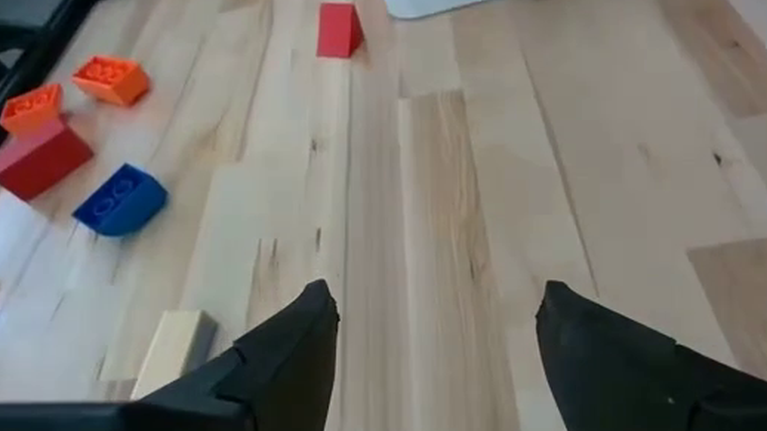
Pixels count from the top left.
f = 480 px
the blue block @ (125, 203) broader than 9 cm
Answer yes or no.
No
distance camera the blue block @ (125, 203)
29.8 cm
